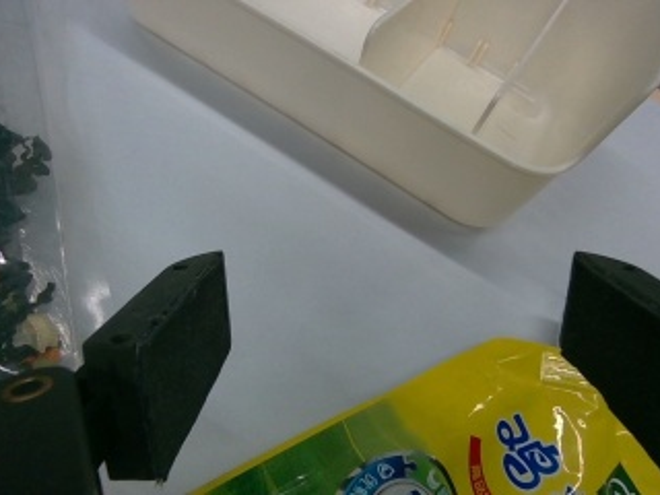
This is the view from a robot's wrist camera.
the yellow pouch at pixel (456, 442) distance from viewpoint: 13.0 centimetres
the spot at pixel (535, 29) distance from viewpoint: 23.9 centimetres
the spot at pixel (56, 170) distance from viewpoint: 17.3 centimetres
the spot at pixel (302, 213) distance from viewpoint: 18.6 centimetres
the spot at pixel (279, 91) distance from viewpoint: 19.5 centimetres
